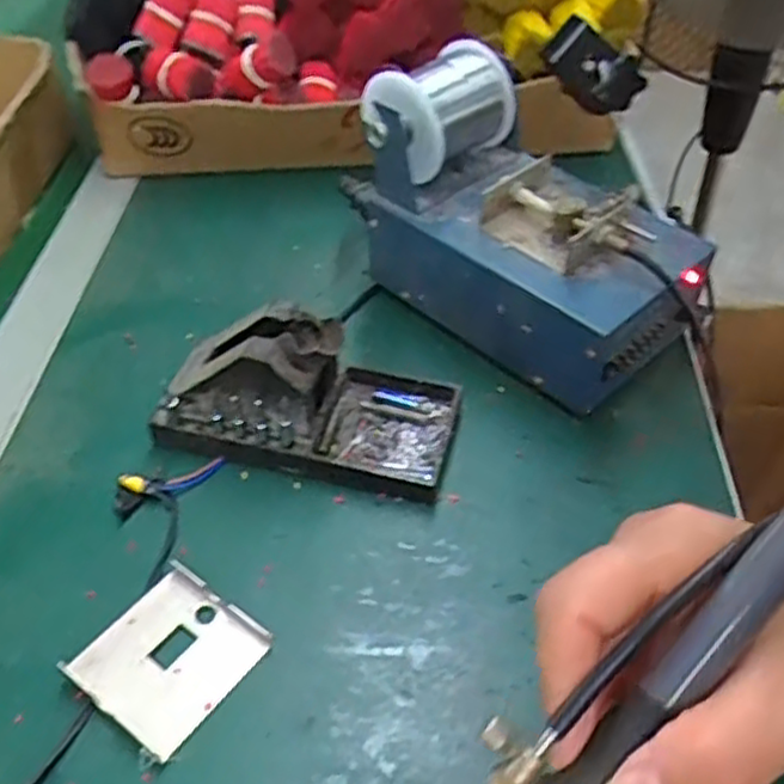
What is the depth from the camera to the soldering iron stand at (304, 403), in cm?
44.3
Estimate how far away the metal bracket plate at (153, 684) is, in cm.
36.7
